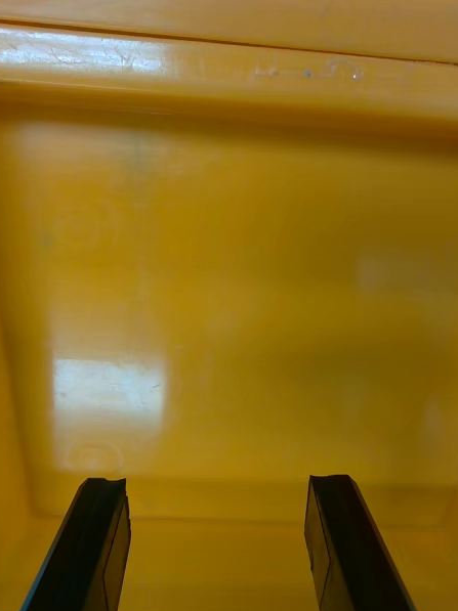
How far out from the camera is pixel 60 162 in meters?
0.188

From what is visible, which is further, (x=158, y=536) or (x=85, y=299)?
(x=158, y=536)

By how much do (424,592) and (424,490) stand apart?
61 millimetres

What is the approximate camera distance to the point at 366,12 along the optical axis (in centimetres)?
11.4

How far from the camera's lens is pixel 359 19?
0.115 m

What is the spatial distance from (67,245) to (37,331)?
0.056 m

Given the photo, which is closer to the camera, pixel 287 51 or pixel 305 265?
pixel 287 51

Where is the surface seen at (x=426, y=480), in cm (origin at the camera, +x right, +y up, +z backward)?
(13.7, -12.2, -28.0)

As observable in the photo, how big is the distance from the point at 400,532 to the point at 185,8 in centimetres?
34.1

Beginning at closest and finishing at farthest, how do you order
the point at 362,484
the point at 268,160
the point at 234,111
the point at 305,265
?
the point at 234,111, the point at 268,160, the point at 305,265, the point at 362,484

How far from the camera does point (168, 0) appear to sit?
111 millimetres

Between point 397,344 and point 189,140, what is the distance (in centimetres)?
16.0

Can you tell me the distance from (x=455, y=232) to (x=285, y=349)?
0.108m

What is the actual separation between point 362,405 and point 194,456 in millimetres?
113

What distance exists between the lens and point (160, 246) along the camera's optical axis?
0.206m

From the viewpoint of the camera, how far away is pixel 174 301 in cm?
21.9

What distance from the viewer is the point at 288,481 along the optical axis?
277 millimetres

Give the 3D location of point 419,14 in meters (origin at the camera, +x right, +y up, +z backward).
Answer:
(0.055, 0.084, -0.115)

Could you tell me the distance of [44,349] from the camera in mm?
230

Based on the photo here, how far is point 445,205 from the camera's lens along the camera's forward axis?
20.1 centimetres

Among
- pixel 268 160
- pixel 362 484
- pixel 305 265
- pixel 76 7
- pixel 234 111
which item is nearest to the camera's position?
pixel 76 7

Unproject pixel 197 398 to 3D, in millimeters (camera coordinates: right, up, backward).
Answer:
(-19, -57, -246)

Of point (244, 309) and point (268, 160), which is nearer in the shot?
point (268, 160)
